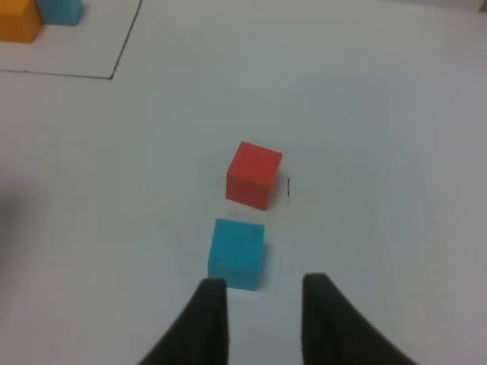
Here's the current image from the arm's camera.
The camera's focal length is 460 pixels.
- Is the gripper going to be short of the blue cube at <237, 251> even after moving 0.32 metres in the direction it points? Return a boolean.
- False
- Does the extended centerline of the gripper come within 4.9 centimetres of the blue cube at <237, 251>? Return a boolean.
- False
